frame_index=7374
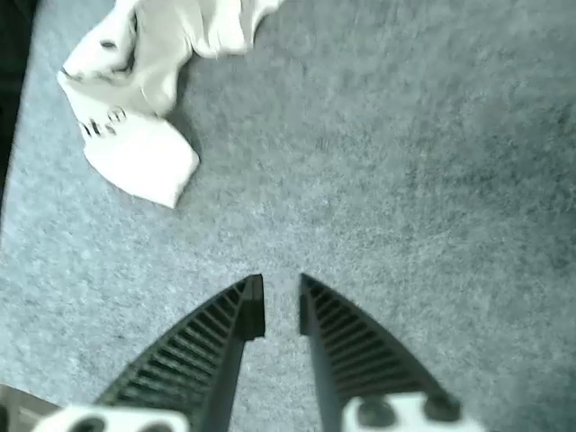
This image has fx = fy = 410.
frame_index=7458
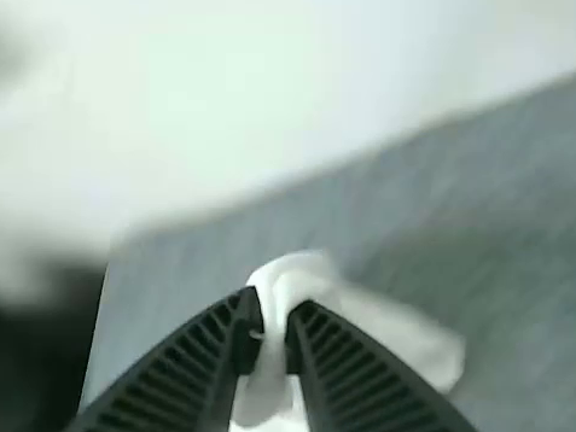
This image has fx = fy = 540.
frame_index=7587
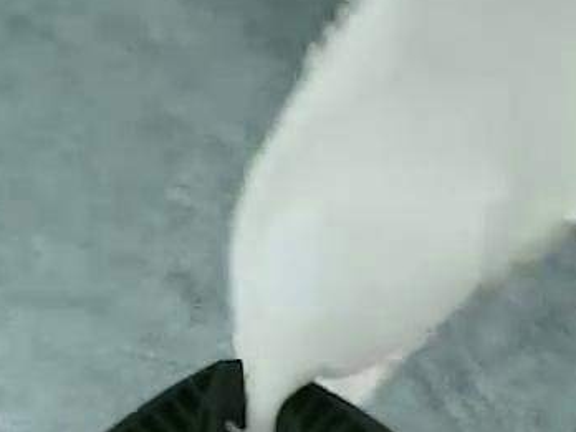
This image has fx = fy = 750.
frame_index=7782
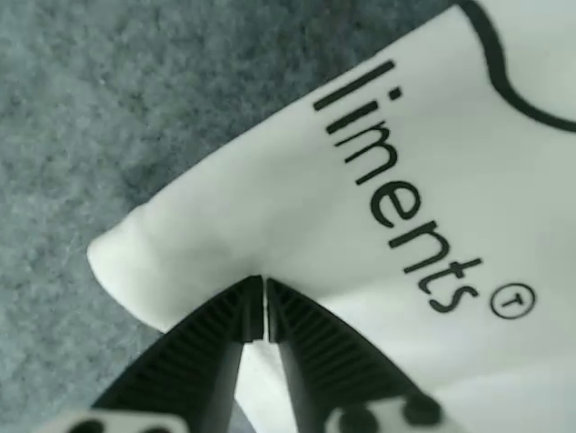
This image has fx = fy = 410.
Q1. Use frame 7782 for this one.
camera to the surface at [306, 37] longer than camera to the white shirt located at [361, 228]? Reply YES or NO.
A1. NO

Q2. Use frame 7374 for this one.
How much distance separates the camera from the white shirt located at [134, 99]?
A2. Roughly 31.1 centimeters.

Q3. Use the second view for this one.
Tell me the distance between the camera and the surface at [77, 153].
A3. Looks like 48.2 centimeters.

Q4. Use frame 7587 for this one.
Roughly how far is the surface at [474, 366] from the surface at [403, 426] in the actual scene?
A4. It comes to 3.1 centimeters.

